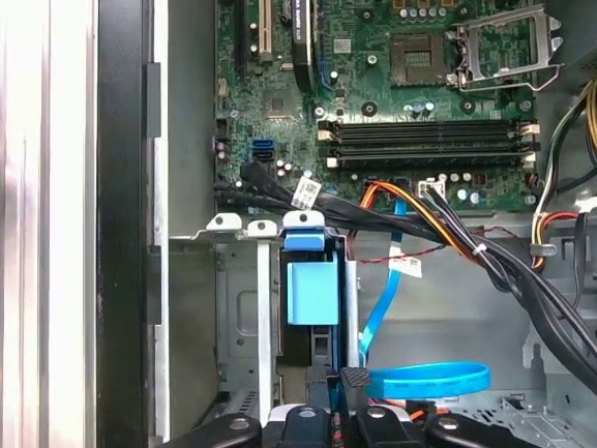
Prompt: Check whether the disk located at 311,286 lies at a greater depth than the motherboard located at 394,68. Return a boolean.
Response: false

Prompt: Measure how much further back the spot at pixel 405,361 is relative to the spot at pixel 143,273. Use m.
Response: 0.157

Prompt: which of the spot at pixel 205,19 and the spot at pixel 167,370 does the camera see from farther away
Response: spot at pixel 205,19

